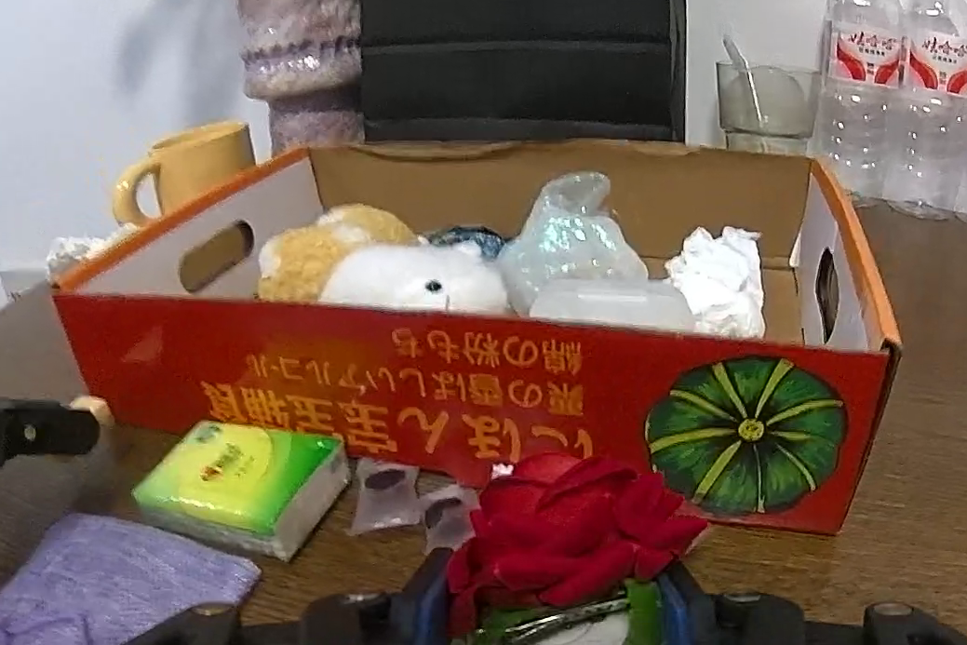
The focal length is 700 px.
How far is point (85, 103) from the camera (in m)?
0.75
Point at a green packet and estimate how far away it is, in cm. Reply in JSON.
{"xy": [237, 487], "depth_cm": 21.2}
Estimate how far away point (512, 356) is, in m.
0.20
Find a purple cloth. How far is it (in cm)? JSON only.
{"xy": [98, 580], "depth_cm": 17.8}
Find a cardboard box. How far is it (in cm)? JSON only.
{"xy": [765, 428], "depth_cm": 19.5}
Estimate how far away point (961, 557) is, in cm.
20.2
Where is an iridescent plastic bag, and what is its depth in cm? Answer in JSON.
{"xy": [569, 239], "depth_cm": 30.8}
